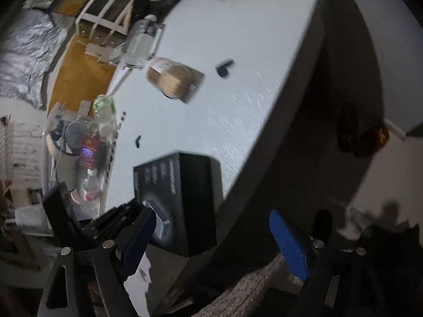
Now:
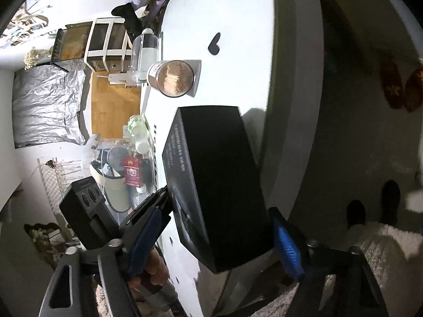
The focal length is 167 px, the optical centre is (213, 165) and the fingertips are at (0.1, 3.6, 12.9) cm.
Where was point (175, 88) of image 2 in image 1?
[172, 88]
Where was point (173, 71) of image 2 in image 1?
[176, 74]
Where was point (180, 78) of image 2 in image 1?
[180, 83]
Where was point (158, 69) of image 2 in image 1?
[165, 67]
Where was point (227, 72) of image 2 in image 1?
[229, 97]
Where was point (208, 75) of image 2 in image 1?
[209, 92]
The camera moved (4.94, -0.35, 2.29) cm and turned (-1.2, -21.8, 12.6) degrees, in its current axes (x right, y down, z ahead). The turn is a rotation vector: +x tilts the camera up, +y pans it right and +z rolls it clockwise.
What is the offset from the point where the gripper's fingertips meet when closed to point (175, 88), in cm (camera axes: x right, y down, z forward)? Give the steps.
Same point in image 1: (172, 88)
Lens distortion: significant, but it mostly cancels in the depth
With the camera's turn undone = (172, 88) rotated by (1.2, 21.8, -12.6) degrees = (220, 90)
Shift in x = 220 - 175 = 45 px
Pixels from centre = 220 - 213 = 7 px
Depth = (focal length · move right - pixels from centre · move ahead) / shift = (167 · 4.94 - 7 · 2.29) / 45 = (824.98 - 16.03) / 45 = 808.95 / 45 = 18.0 cm
Right of the camera ≈ -4.6 cm
Down from the camera ≈ -9.2 cm
From the fingertips = (right, down, depth) - fingertips = (-4.6, -9.2, 18.0) - (0.1, 3.6, 12.9) = (-4.7, -12.8, 5.1) cm
Between the fingers? no
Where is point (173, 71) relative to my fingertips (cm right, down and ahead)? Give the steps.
Same point in image 1: (176, 74)
Lens distortion: significant, but it mostly cancels in the depth
With the camera's turn undone = (176, 74) rotated by (1.2, 21.8, -12.6) degrees = (221, 76)
Shift in x = 221 - 173 = 48 px
Pixels from centre = 221 - 213 = 8 px
Depth = (focal length · move right - pixels from centre · move ahead) / shift = (167 · 4.94 - 8 · 2.29) / 48 = (824.98 - 18.32) / 48 = 806.66 / 48 = 16.8 cm
Right of the camera ≈ -4.7 cm
Down from the camera ≈ -10.9 cm
From the fingertips = (right, down, depth) - fingertips = (-4.7, -10.9, 16.8) - (0.1, 3.6, 12.9) = (-4.8, -14.5, 3.9) cm
Between the fingers? no
